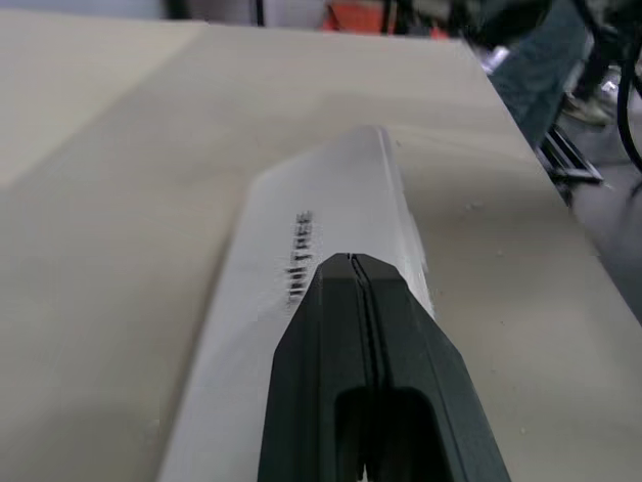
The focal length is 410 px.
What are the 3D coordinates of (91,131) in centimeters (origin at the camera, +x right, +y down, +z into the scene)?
(-18.5, -8.8, 32.4)

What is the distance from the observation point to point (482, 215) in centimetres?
25.7

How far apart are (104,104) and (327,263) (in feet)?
1.201

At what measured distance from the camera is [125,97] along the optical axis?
1.248 feet

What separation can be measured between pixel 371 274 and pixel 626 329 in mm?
185

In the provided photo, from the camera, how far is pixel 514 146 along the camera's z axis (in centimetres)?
33.7

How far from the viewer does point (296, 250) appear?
14.9 centimetres

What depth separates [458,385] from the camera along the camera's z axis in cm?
6.1

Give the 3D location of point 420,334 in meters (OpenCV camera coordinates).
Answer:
(0.016, 0.015, 0.066)

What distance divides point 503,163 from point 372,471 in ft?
0.974

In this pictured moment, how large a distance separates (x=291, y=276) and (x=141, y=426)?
77 mm

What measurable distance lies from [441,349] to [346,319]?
0.63 inches

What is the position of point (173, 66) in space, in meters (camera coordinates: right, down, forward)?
(-0.167, -0.197, 0.454)

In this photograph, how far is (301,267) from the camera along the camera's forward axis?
139 mm

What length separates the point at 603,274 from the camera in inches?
8.80

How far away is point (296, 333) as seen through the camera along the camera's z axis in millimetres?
69

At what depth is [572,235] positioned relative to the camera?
0.246m
